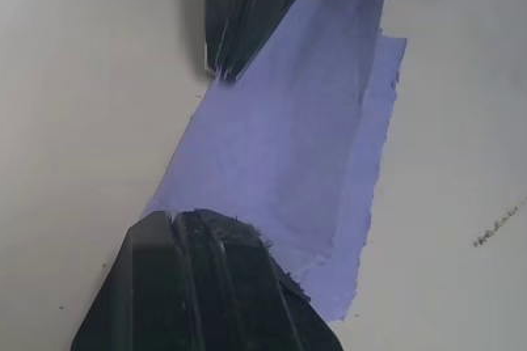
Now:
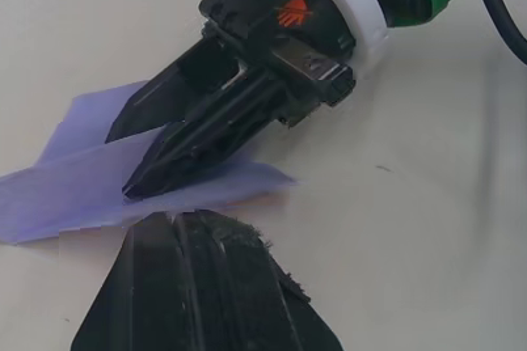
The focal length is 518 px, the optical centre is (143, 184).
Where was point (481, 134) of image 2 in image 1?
out of view
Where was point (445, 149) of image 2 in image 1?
out of view
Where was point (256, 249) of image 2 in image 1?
on the gripper
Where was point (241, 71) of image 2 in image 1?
moved
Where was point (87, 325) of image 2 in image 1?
on the gripper
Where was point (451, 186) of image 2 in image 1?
out of view
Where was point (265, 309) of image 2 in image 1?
on the gripper
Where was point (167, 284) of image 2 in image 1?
on the gripper
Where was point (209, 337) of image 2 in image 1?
on the gripper
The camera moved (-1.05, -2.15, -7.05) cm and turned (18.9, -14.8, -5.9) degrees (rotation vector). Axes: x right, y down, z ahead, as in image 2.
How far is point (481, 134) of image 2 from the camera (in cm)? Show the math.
Same point in image 1: out of view, so can't triangulate
Depth by eye: about 23.6 cm
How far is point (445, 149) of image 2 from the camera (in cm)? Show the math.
Same point in image 1: out of view, so can't triangulate
Depth by eye: about 23.0 cm
